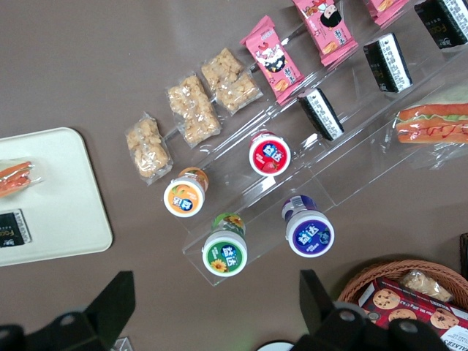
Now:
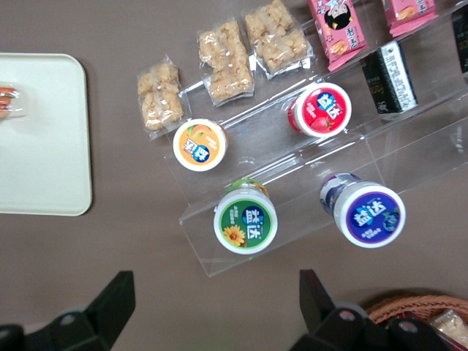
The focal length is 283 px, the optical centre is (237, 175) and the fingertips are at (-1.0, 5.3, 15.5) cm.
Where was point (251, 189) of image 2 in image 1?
[224, 231]
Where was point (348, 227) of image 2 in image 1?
[295, 246]
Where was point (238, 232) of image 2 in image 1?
[220, 263]
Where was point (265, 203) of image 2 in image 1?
[235, 241]
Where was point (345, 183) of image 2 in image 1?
[294, 208]
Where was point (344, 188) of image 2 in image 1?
[291, 216]
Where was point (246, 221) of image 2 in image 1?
[224, 255]
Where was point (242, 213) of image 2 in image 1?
[220, 250]
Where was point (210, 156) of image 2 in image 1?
[193, 204]
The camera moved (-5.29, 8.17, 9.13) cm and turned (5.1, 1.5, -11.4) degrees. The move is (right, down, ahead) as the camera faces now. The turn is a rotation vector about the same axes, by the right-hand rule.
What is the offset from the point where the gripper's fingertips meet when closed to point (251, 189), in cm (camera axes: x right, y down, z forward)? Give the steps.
Same point in image 1: (224, 231)
Lens distortion: small
With the camera's turn undone = (224, 231) rotated by (-5.1, -1.5, 11.4) degrees = (203, 253)
Shift in y = 253 - 189 = 64 px
Pixels from centre = 253 - 175 = 78 px
Depth = (focal length * move down - pixels from centre * move ahead) / shift = (283 * 8.17 - 78 * 9.13) / 64 = (2312.11 - 712.14) / 64 = 1599.97 / 64 = 25.0 cm
Right of the camera = (x - centre x) * depth / focal length = (251 - 237) * 25.0 / 283 = 1.2 cm
Down from the camera = (y - centre y) * depth / focal length = (189 - 175) * 25.0 / 283 = 1.2 cm
From the fingertips = (right, down, depth) - fingertips = (1.2, 1.2, 25.0) - (-1.0, 5.3, 15.5) = (2.2, -4.1, 9.5) cm
Would closing now pinch that exact spot? no
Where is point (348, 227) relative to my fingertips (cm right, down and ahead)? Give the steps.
Same point in image 1: (295, 246)
Lens distortion: small
With the camera's turn undone = (295, 246) rotated by (-5.1, -1.5, 11.4) degrees = (271, 283)
Shift in x = 271 - 348 = -77 px
Pixels from centre = 271 - 237 = 34 px
Depth = (focal length * move right - pixels from centre * move ahead) / shift = (283 * (-5.29) - 34 * 9.13) / (-77) = (-1497.07 - 310.42) / (-77) = -1807.49 / (-77) = 23.5 cm
Right of the camera = (x - centre x) * depth / focal length = (348 - 237) * 23.5 / 283 = 9.2 cm
Down from the camera = (y - centre y) * depth / focal length = (227 - 175) * 23.5 / 283 = 4.3 cm
From the fingertips = (right, down, depth) - fingertips = (9.2, 4.3, 23.5) - (-1.0, 5.3, 15.5) = (10.2, -1.0, 8.0) cm
Would closing now pinch that exact spot? no
